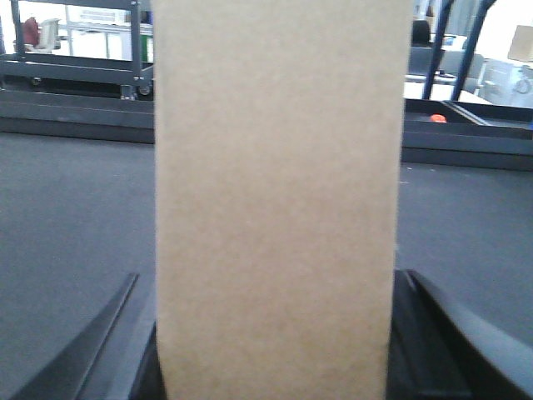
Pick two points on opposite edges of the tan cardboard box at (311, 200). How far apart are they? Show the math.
Real size ≈ 5.0 cm
Edges: (156, 200), (396, 200)
Size in pixels = 396 − 156 = 240 px
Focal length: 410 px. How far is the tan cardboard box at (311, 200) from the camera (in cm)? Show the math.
Distance from the camera = focal length × real size ÷ size in pixels = 410 × 5.0 ÷ 240 = 8.5 cm
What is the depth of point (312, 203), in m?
0.09
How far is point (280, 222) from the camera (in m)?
0.09
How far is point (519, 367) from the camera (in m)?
0.07
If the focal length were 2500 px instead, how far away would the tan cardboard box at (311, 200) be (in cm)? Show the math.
Distance from the camera = focal length × real size ÷ size in pixels = 2500 × 5.0 ÷ 240 = 52.1 cm
